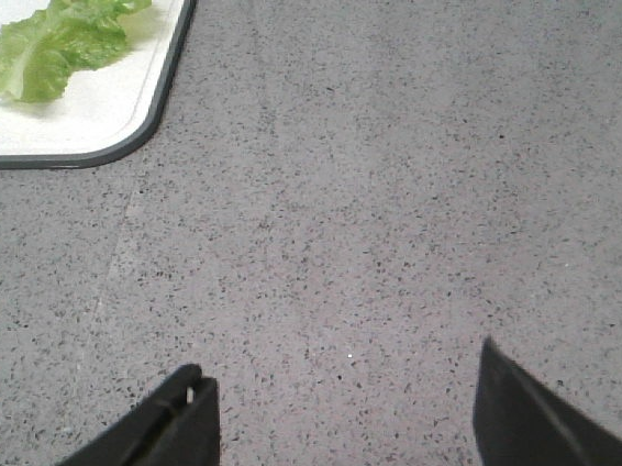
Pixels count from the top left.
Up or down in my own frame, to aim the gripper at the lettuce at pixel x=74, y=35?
up
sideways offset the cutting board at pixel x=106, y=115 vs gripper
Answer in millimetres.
left: 159
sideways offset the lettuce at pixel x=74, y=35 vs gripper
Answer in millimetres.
left: 199
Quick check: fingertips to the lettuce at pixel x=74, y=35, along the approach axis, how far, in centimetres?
34.0
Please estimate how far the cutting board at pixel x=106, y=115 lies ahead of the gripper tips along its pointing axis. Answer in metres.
0.280
